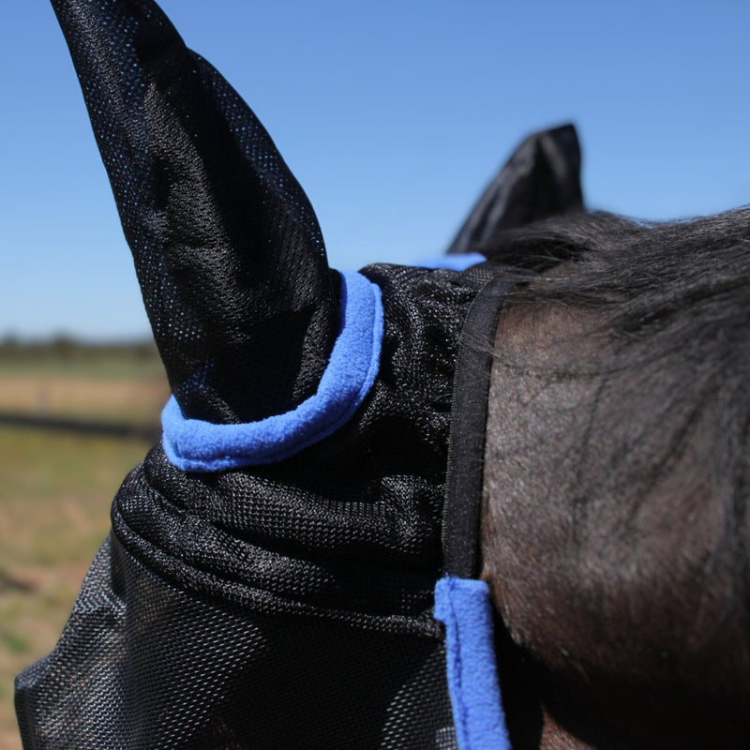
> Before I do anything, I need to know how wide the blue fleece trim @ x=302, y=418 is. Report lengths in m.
~0.021 m
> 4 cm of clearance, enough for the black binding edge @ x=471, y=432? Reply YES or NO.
YES
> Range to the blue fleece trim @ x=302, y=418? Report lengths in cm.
~60.9 cm
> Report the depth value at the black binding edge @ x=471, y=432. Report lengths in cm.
~60.5 cm
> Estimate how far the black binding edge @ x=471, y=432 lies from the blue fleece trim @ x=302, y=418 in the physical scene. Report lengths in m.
~0.089 m
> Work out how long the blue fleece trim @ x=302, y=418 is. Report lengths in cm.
~13.0 cm
